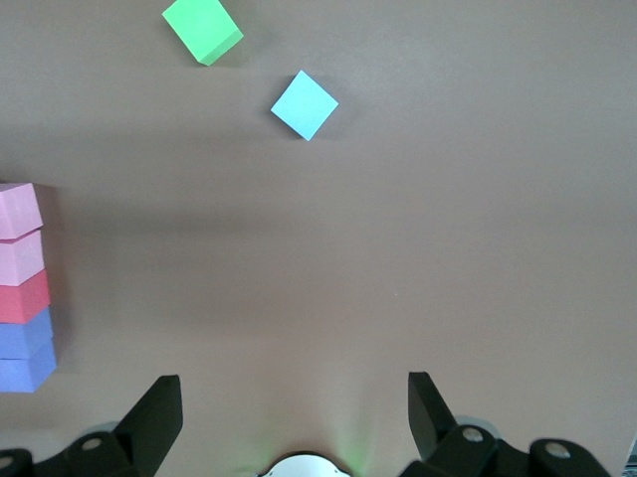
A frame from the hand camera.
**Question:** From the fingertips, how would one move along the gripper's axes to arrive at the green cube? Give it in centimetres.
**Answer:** 11.9 cm to the left, 27.2 cm up and 30.0 cm forward

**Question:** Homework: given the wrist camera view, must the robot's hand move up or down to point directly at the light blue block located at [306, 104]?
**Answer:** Up

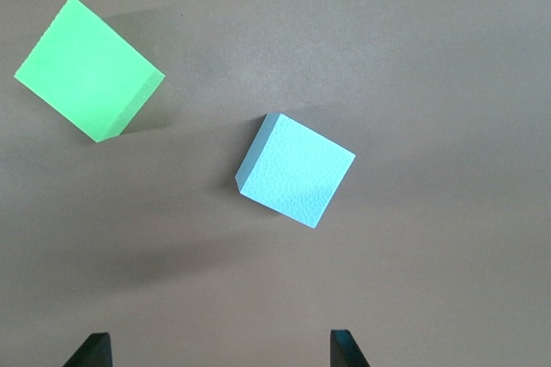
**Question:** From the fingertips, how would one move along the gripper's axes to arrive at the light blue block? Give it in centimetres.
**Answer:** 4.4 cm to the right, 7.1 cm up and 9.7 cm forward

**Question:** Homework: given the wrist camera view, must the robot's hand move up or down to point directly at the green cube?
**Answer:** Up

